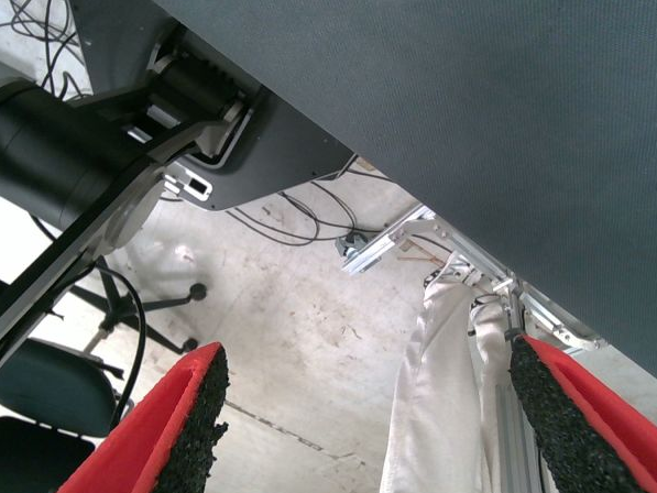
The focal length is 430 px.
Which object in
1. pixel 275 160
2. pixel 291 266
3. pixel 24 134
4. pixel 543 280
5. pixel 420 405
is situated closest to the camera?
pixel 543 280

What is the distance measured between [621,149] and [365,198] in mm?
1163

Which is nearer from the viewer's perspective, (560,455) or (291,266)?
(560,455)

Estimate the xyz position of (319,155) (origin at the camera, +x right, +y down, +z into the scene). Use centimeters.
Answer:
(-1.9, -19.1, 90.0)

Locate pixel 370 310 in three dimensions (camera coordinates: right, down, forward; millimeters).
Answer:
(162, 250, 1648)

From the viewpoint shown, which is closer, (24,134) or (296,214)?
(24,134)

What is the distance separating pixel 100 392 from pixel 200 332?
2.255 feet

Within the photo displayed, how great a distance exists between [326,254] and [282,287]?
28.0cm

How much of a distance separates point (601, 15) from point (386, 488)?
0.738 metres

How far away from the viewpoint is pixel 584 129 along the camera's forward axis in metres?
0.167

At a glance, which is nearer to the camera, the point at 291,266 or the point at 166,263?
the point at 291,266

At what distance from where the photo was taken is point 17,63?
1358 mm

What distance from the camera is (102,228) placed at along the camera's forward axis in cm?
42.2

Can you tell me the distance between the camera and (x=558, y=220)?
7.70 inches

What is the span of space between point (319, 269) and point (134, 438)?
1505mm

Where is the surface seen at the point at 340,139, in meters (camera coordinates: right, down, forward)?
(0.006, -0.049, 0.197)

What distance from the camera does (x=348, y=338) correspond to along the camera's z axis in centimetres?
178.8

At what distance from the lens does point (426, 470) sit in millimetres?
695

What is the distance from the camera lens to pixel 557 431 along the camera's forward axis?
0.257 ft

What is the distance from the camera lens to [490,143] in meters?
0.180

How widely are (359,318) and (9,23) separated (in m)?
1.496

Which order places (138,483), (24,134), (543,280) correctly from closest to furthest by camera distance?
(138,483) < (543,280) < (24,134)

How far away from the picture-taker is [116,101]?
2.070 feet
